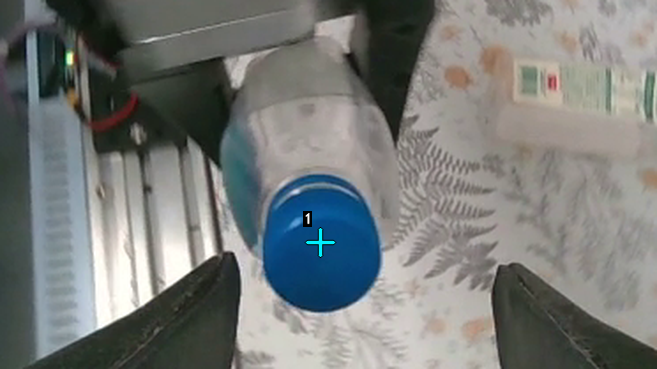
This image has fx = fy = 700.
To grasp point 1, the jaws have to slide left.
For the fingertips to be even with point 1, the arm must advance 2.0 cm.
